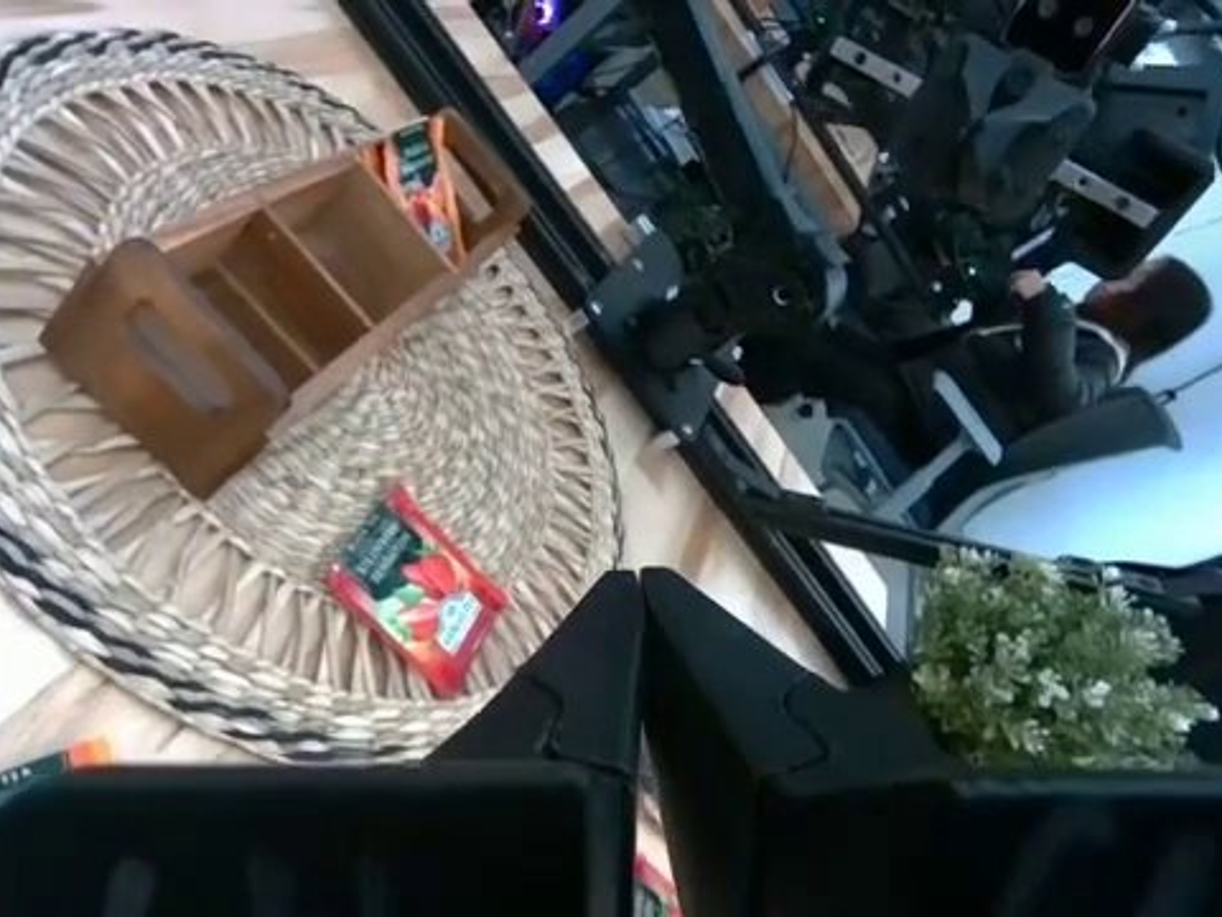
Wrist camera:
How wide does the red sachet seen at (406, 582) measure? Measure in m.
0.072
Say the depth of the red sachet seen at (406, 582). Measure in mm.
352
